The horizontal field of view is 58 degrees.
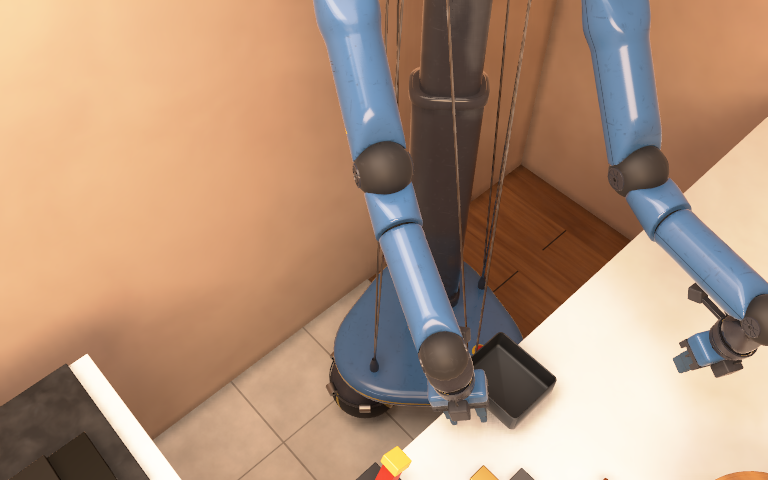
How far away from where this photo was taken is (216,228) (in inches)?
69.52

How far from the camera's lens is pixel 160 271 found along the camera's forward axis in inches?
67.50

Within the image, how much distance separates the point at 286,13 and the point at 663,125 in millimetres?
1333

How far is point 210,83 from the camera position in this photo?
1468 millimetres

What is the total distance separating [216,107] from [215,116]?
2.3 cm

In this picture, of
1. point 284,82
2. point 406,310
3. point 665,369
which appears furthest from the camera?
point 284,82

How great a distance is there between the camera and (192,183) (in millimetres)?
1609

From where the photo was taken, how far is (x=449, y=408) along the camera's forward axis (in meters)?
1.133

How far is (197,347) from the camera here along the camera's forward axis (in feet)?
6.650

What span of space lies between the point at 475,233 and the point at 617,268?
1.204 meters

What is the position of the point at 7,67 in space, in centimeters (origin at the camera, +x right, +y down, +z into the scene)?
(-61.7, -28.3, 114.7)

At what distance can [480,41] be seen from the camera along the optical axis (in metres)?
1.407

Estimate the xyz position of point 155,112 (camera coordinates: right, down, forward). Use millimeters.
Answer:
(-462, -258, 1413)

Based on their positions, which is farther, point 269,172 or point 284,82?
point 269,172

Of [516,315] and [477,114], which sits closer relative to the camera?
[477,114]

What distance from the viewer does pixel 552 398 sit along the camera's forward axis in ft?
4.245

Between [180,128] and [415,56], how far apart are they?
72.8cm

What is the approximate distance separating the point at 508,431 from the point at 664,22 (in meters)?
1.382

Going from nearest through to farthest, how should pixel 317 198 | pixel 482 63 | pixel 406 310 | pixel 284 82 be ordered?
pixel 406 310 < pixel 482 63 < pixel 284 82 < pixel 317 198

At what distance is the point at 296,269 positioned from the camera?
2151 millimetres

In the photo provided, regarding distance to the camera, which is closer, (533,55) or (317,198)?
(317,198)

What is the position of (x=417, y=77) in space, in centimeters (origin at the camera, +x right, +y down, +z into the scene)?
(7.4, -36.0, 155.2)

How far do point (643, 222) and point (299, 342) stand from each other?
1.455 m
